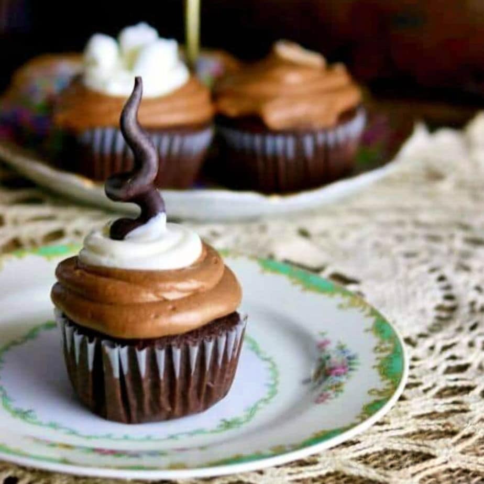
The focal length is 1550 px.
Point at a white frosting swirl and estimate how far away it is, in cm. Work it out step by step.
Position in the image: (144, 247)
Opposite edges: (79, 253), (200, 244)
Span in pixels = √((200 − 79)² + (253 − 244)²) = 121 px
Physical span ≈ 4.4 cm
Distance = focal length × physical span ÷ span in pixels = 1550 × 4.4 ÷ 121 = 56.4 cm
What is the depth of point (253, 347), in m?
0.621
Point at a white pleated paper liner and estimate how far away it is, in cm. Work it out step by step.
Position in the image: (151, 374)
Opposite edges: (69, 374), (234, 372)
Span in pixels = √((234 − 69)² + (374 − 372)²) = 165 px
Physical span ≈ 6.0 cm
Distance = focal length × physical span ÷ span in pixels = 1550 × 6.0 ÷ 165 = 56.4 cm
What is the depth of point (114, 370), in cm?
55.3
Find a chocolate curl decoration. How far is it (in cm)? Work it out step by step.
Position in the image: (139, 174)
Opposite edges: (131, 231), (137, 77)
Span in pixels = √((137 − 131)² + (231 − 77)²) = 154 px
Physical span ≈ 5.5 cm
Distance = focal length × physical span ÷ span in pixels = 1550 × 5.5 ÷ 154 = 55.4 cm
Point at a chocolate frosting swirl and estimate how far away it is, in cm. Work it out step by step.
Position in the image: (146, 297)
Opposite edges: (52, 299), (241, 294)
Span in pixels = √((241 − 52)² + (299 − 294)²) = 189 px
Physical span ≈ 6.7 cm
Distance = focal length × physical span ÷ span in pixels = 1550 × 6.7 ÷ 189 = 54.9 cm
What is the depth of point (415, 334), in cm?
64.7
